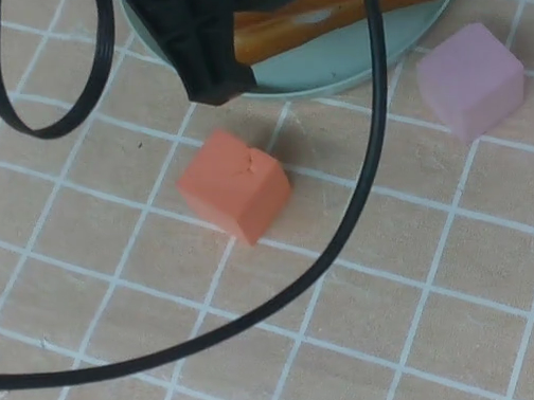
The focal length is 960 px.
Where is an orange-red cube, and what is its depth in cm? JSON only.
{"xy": [232, 182], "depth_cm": 43.8}
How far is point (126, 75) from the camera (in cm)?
51.4
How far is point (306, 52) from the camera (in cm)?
49.7
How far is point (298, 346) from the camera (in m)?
0.440
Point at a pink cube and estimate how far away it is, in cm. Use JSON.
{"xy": [472, 74], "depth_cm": 43.7}
